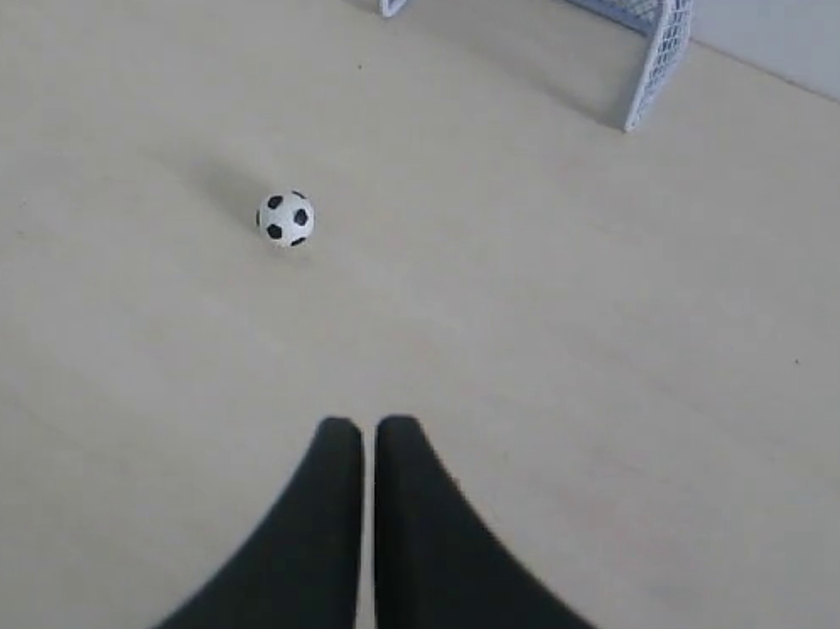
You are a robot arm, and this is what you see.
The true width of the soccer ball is 1.3 inches.
